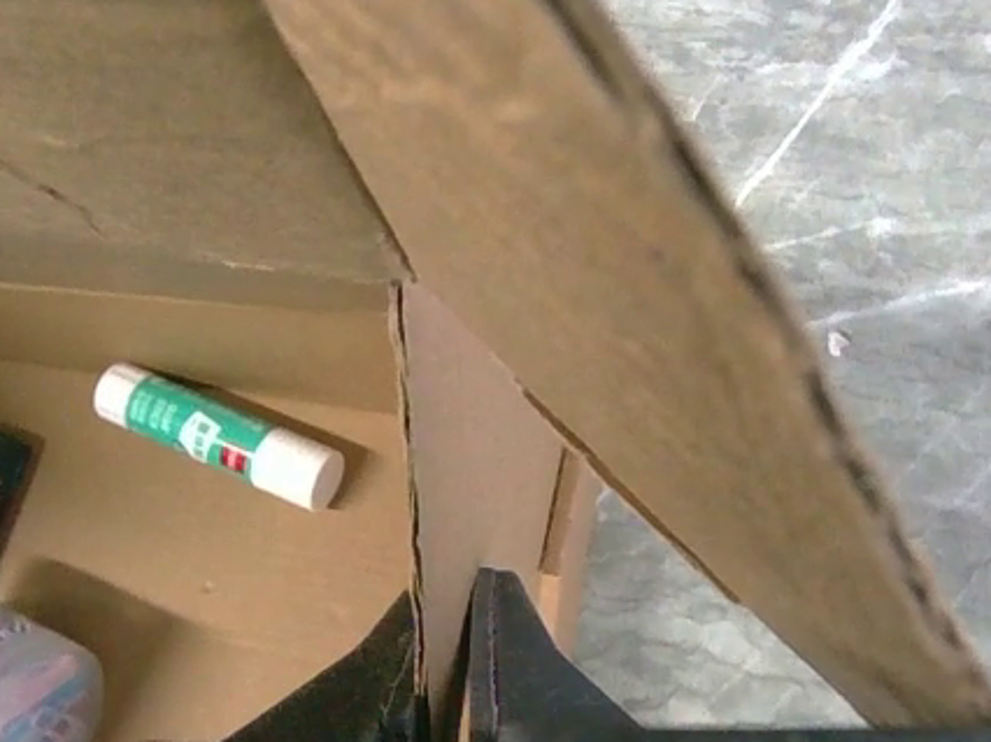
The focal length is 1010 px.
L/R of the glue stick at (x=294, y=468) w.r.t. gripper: left
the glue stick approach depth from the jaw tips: 11.0 cm
